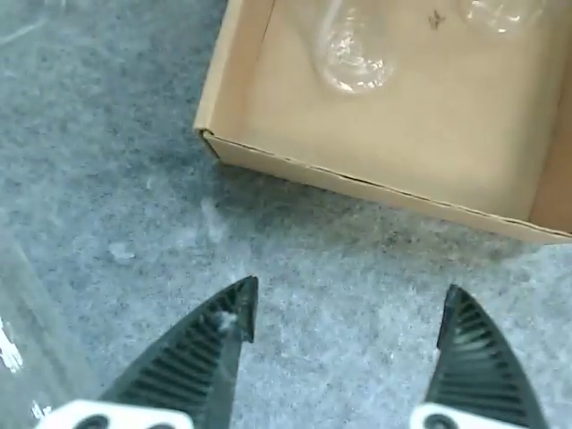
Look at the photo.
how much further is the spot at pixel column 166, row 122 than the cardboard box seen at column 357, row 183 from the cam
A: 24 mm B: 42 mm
B

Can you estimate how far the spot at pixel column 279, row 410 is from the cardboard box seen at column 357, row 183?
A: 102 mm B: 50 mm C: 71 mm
A

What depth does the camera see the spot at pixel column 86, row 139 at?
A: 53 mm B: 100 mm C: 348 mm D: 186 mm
D

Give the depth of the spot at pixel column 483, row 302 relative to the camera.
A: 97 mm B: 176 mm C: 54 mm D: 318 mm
B

